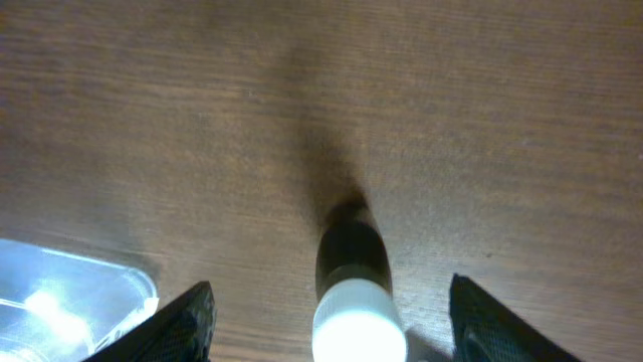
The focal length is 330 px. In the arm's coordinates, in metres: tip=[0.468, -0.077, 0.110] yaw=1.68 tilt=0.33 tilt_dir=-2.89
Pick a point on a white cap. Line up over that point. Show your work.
White cap: pixel (358, 335)
Where the gripper would land: (324, 244)
Offset right in the picture ≈ 0.012 m
Offset up in the picture ≈ -0.014 m
Picture right, in the arm's axes = (cos(yaw), sin(yaw)) = (cos(1.68), sin(1.68)) = (-0.109, 0.994)
Picture up, in the arm's axes = (-sin(yaw), cos(yaw)) = (-0.994, -0.109)
Move = offset right * picture right + offset up * picture up = 0.012 * (-0.109, 0.994) + (-0.014) * (-0.994, -0.109) = (0.013, 0.013) m
Target = tip + move = (0.468, -0.077) + (0.013, 0.013) = (0.481, -0.064) m
Distance to move = sqrt(0.013^2 + 0.013^2) = 0.018 m
Already lined up (within 0.02 m)? 0.018 < 0.02, so yes
